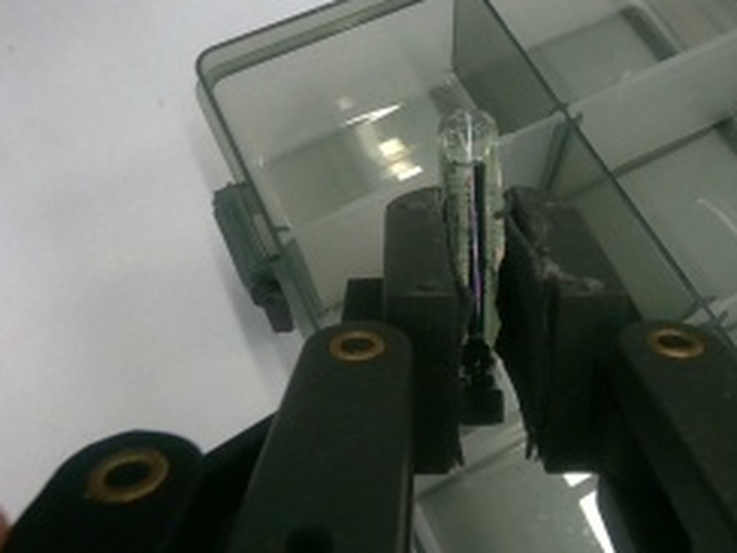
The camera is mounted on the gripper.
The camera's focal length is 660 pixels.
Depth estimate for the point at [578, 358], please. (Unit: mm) 78mm, roughly.
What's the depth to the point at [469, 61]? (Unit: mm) It's about 166mm away.
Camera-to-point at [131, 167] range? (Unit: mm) Roughly 186mm.
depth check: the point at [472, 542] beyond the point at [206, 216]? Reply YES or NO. NO
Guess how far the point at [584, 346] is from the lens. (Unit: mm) It's 78mm away.
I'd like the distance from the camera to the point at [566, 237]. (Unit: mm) That's 90mm.
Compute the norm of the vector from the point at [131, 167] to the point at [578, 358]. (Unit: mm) Roughly 146mm.
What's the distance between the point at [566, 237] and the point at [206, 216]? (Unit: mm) Straight line: 113mm.
